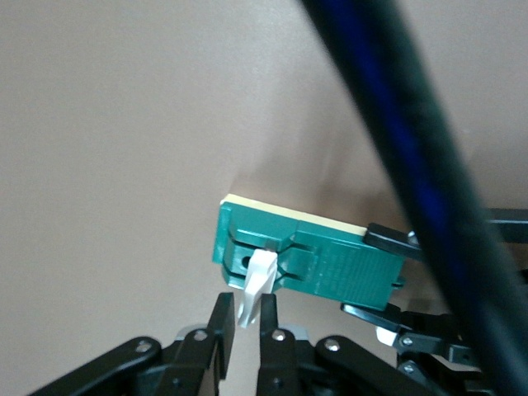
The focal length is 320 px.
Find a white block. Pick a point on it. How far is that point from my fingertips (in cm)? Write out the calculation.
Where the fingertips would meet: pixel (244, 315), depth ≈ 16.4 cm
White block: pixel (257, 285), depth ≈ 15.7 cm
Ahead = object depth - fingertip depth = 15.7 - 16.4 = -0.7 cm
Right of the fingertips ≈ 0.7 cm
Down from the fingertips ≈ -1.8 cm
Total distance = √(ahead² + right² + down²) = √((-0.7)² + 0.7² + (-1.8)²) = 2.1 cm
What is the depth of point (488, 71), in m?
0.176
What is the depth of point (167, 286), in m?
0.263
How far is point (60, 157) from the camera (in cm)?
24.2
